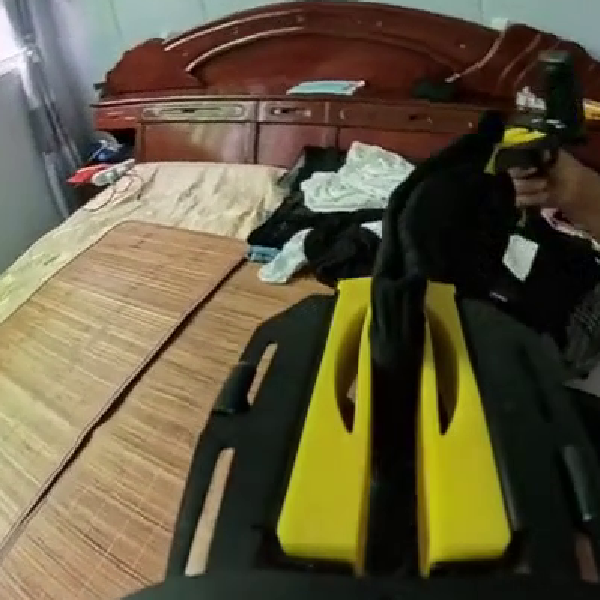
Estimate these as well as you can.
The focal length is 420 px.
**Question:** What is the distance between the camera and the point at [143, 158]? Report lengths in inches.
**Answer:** 126.5 in

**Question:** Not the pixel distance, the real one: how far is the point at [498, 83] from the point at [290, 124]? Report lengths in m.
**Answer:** 1.246 m

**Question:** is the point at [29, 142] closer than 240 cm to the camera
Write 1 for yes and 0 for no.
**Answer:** 0

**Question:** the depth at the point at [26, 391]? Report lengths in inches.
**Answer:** 60.7 in

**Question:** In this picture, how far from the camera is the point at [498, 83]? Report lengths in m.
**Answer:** 1.973 m

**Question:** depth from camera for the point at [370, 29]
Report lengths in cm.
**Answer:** 216.1 cm

